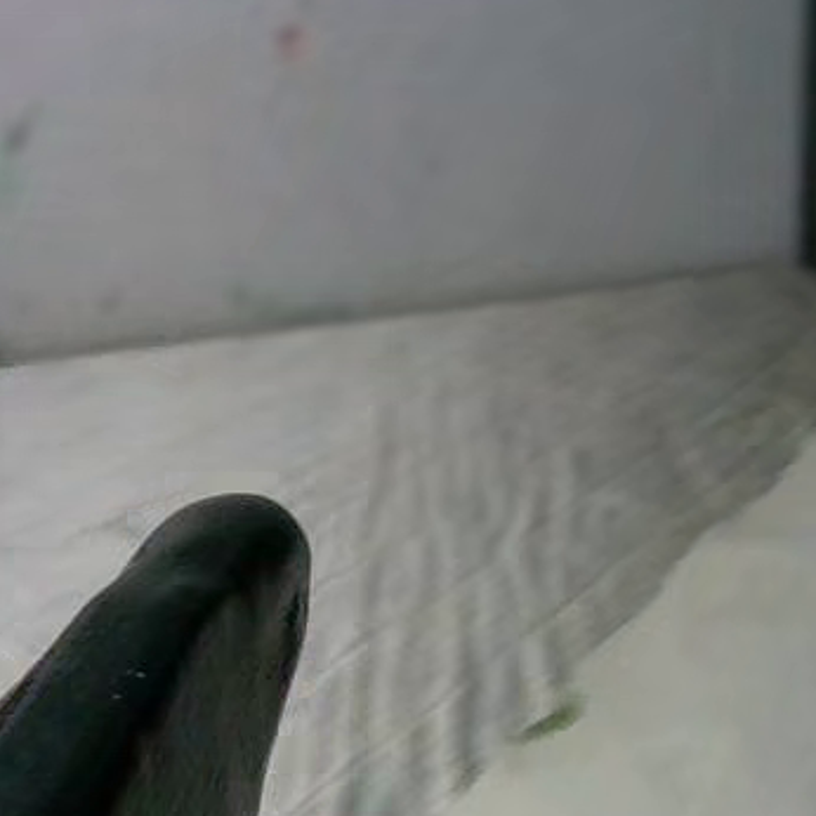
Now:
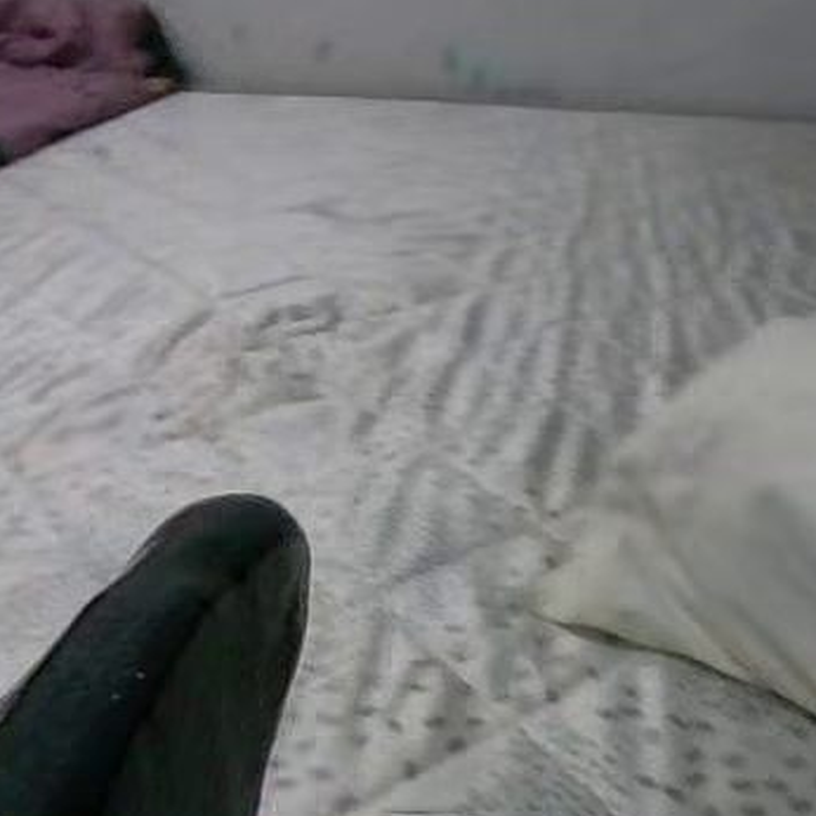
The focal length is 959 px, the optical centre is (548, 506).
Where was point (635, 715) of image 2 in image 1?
out of view
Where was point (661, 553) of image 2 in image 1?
out of view
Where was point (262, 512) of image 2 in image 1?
on the gripper
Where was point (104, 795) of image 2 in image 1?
on the gripper
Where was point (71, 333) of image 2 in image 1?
out of view
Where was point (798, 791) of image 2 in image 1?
out of view
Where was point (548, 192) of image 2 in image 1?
[342, 451]
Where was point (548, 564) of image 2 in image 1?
out of view
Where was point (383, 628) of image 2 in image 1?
out of view
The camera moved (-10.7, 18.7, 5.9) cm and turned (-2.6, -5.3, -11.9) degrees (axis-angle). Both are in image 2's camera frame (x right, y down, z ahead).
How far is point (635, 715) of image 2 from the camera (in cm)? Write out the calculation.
In image 1: out of view, so can't triangulate
Estimated depth ~ 38.4 cm
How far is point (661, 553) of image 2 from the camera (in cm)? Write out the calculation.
In image 1: out of view, so can't triangulate
Estimated depth ~ 40.5 cm
